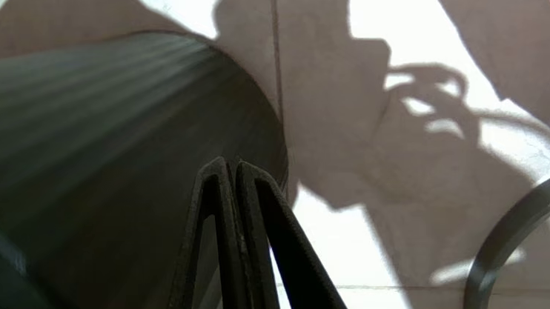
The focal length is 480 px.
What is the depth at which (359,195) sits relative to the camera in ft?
1.295

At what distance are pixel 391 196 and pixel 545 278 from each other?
13.5 cm

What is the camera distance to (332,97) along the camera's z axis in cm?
36.7

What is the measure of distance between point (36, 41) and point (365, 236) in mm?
300

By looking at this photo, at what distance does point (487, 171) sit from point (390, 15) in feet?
0.445

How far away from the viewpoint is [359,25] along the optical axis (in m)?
0.345

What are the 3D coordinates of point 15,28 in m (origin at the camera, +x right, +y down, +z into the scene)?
(-0.193, -0.095, 0.337)

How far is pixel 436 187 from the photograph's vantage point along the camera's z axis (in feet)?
1.267

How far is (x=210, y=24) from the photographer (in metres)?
0.350

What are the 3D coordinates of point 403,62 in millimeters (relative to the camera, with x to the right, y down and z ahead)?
(85, -62, 353)

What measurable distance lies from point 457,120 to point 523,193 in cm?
7.6

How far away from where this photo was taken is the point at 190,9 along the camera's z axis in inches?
13.64

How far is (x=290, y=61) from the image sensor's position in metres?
0.358

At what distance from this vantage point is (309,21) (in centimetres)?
34.5

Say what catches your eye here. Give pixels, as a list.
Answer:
- bin (55, 150)
